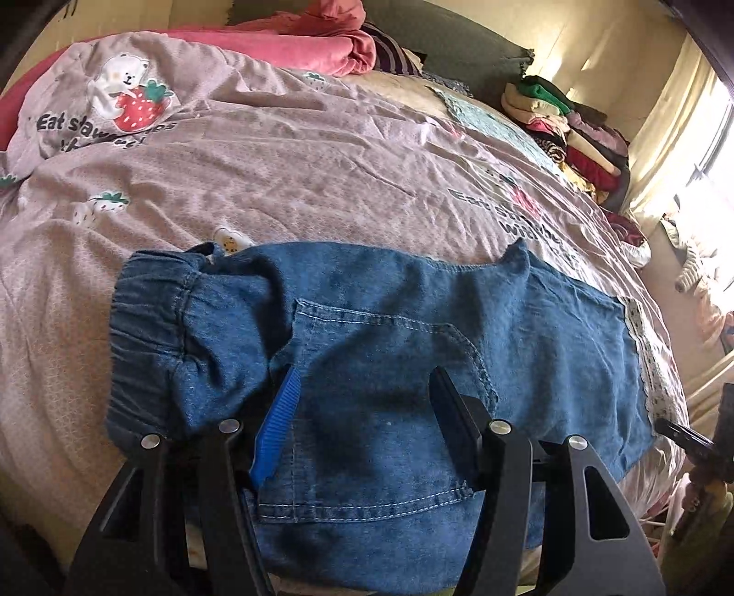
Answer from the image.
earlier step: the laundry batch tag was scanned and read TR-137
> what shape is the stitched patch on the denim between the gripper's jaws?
roughly rectangular, with a curved side
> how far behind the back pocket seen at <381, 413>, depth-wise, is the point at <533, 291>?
96 mm
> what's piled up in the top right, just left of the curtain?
a stack of folded clothes
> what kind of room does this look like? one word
bedroom
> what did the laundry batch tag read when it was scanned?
TR-137
